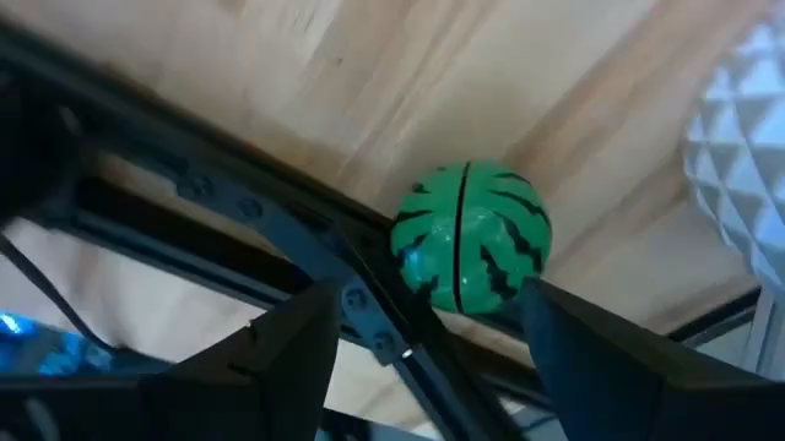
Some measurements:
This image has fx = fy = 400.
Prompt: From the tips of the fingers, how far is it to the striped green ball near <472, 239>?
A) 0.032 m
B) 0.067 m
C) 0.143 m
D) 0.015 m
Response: A

